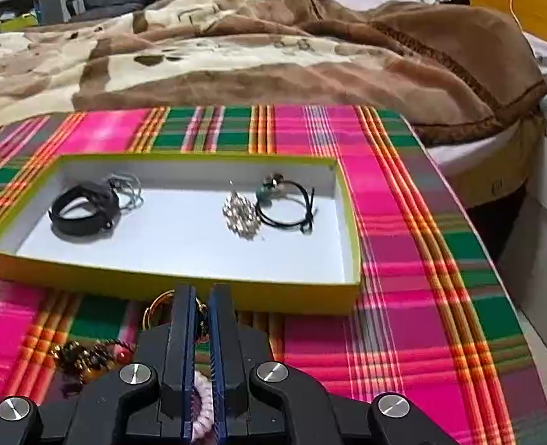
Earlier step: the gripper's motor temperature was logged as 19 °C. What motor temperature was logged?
19 °C
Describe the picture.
A black gripper reaches over a colourful plaid cloth with small accessories on it and a shallow open box holding a few more, with a patterned brown blanket behind.
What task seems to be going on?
Sorting small accessories into a box
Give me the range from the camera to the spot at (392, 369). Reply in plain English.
Estimated at 0.223 meters.
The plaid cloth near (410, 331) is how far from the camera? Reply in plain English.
Estimated at 0.246 meters.
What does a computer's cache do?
It keeps frequently used data close at hand so it can be accessed faster.
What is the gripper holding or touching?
Possibly a thin golden-brown loop
